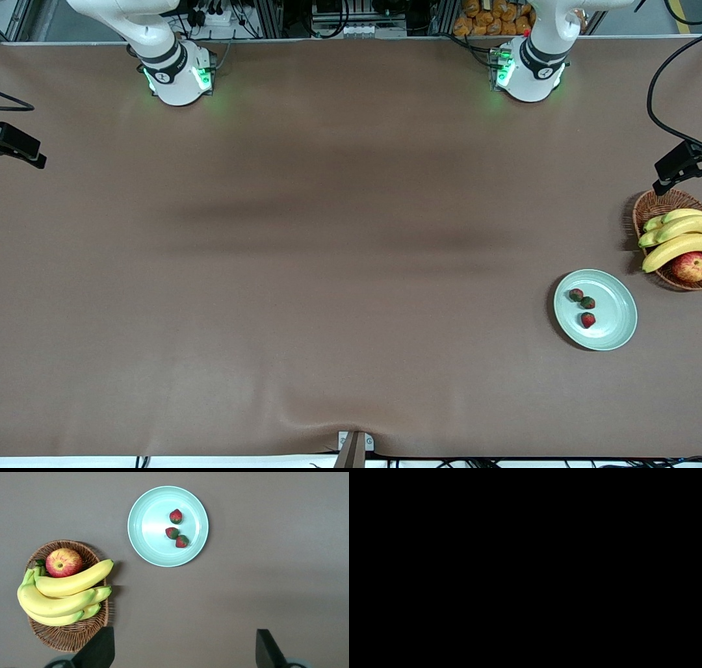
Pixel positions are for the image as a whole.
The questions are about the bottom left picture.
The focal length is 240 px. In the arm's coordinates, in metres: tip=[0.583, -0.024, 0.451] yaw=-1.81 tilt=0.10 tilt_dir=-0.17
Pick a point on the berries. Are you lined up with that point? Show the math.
Berries: at (176, 516)
Going straight down, the gripper lands at: (198, 577)
Offset right in the image ~ -0.052 m
Offset up in the image ~ 0.152 m
Image right, in the arm's axes = (cos(yaw), sin(yaw)) = (cos(-1.81), sin(-1.81)) = (-0.237, -0.972)
Image up, in the arm's axes = (-sin(yaw), cos(yaw)) = (0.972, -0.237)
Move = offset right * image right + offset up * image up = -0.052 * (-0.237, -0.972) + 0.152 * (0.972, -0.237) = (0.160, 0.015) m
Target = tip + move = (0.583, -0.024) + (0.160, 0.015) = (0.743, -0.009) m
Length of the move = sqrt(0.160**2 + 0.015**2) = 0.161 m
Lined up (within 0.02 m)? 0.161 >= 0.02, so no
